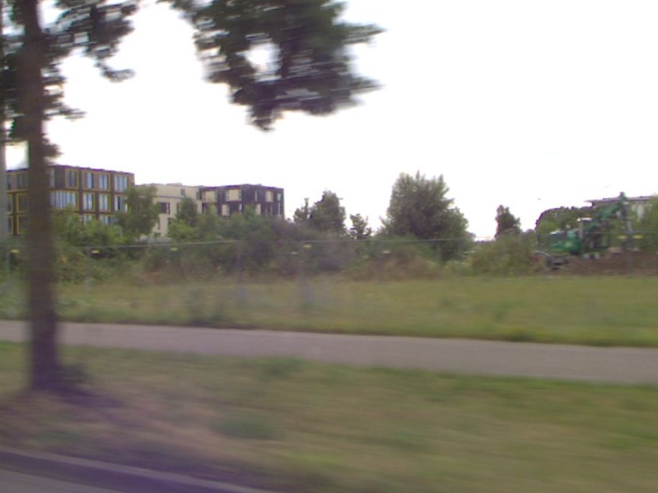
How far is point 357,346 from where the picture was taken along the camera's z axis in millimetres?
11911

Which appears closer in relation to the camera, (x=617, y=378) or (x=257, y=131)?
(x=257, y=131)

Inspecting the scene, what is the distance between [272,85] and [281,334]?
7040 mm

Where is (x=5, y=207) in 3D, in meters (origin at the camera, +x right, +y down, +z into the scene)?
(-17.71, -2.05, 42.88)

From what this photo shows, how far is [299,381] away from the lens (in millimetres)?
9392

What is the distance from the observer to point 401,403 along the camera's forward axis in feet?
26.9

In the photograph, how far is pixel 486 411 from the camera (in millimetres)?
7684

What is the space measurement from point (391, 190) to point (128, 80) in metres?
69.6

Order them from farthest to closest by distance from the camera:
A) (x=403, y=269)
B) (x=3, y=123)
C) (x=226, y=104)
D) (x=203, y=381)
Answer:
1. (x=403, y=269)
2. (x=3, y=123)
3. (x=203, y=381)
4. (x=226, y=104)

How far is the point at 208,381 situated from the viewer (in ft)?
30.3

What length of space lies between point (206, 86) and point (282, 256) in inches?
1298

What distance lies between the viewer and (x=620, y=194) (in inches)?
1748

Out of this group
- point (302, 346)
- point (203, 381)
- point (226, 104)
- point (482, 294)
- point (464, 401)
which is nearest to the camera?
point (226, 104)

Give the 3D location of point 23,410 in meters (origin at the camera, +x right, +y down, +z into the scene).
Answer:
(-2.74, 1.41, 7.00)

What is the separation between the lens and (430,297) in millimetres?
24284

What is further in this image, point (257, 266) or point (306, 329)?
point (257, 266)

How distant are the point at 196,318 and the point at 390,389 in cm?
689

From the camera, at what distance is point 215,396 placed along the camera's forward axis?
27.7 feet

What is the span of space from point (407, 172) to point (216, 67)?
70514 mm

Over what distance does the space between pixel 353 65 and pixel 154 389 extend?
4.18 meters

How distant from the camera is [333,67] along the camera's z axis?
6.44m

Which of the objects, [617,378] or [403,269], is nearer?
[617,378]

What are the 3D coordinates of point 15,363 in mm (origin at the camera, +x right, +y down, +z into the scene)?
(-4262, 1522, 10622)
